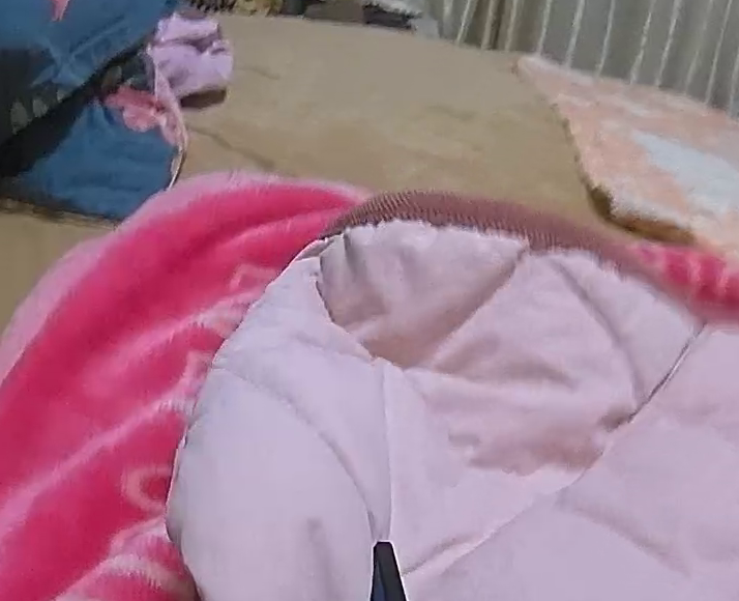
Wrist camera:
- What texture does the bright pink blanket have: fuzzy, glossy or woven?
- Fuzzy
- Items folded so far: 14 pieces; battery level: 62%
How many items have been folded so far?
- So far, 14 pieces have been folded.
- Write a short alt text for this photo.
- A pale pink quilted item lies on a bright pink blanket, with other fabrics on a tan surface behind it.
- Checking: how far is the bright pink fleece blanket at (63, 478) from my camera right now, in m?
- roughly 0.237 meters
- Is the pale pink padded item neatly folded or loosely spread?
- Loosely spread
